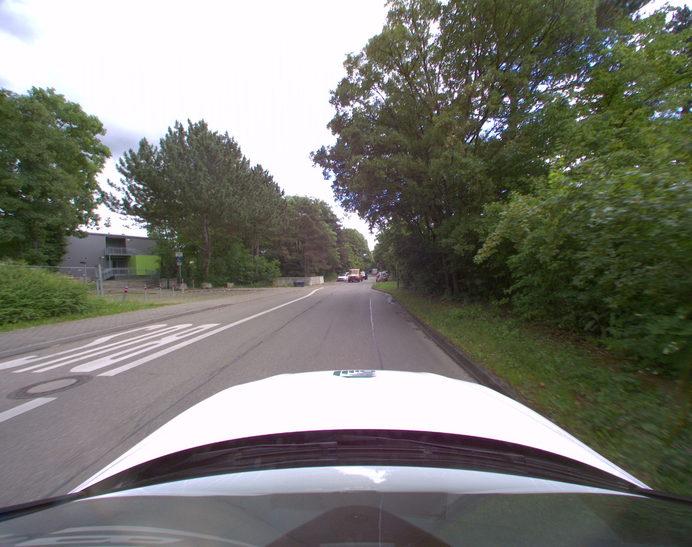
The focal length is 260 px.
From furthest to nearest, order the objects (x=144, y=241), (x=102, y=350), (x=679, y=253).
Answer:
(x=144, y=241) > (x=102, y=350) > (x=679, y=253)

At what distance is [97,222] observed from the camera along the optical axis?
101 feet

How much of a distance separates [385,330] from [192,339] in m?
4.75

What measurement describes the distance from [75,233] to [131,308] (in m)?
33.1

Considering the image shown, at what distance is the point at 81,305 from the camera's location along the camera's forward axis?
9.37 m

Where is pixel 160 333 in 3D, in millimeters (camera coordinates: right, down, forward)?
(-5019, 1616, 6831)

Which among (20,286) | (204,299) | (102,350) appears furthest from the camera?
(204,299)

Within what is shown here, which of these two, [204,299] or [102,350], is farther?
[204,299]

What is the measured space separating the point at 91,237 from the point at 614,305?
5809 cm

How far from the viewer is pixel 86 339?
6438 millimetres

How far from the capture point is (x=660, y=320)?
2645mm

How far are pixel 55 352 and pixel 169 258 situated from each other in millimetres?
34849

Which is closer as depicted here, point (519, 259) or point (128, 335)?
point (519, 259)

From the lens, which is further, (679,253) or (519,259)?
(519,259)

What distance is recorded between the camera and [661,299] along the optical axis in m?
3.02

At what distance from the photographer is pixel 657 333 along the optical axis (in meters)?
2.79

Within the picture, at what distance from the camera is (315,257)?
3624 centimetres

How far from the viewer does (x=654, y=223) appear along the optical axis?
2.58 metres

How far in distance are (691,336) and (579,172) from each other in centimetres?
187

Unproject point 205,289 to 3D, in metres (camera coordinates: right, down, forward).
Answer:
(-12.89, 1.49, 22.90)

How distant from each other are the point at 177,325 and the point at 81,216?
3569 cm

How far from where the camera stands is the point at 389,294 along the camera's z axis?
1733 cm

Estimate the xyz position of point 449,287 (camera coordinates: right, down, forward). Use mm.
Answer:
(4092, 628, 10755)
